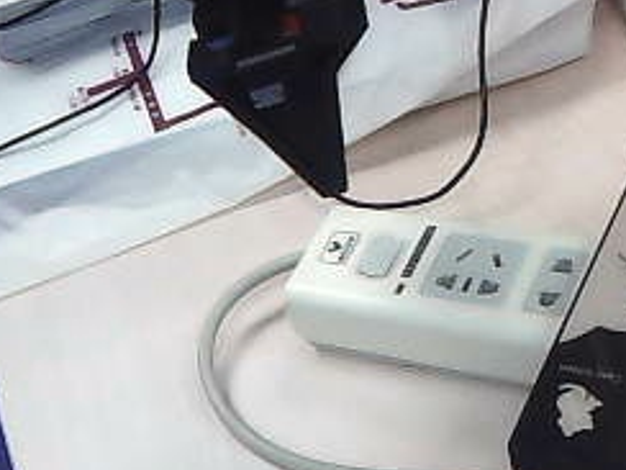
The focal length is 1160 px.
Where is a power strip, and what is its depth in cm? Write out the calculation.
Location: (404, 288)
Endpoints: (297, 266), (563, 314)
Span in pixels = sqrt((563 - 297)^2 + (314 - 266)^2) = 270 px
True span ≈ 11.1 cm
Distance = focal length * true span / span in pixels = 1160 * 11.1 / 270 = 47.7 cm
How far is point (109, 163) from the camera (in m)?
0.588
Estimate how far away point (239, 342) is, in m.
0.508
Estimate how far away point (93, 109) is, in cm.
60.9
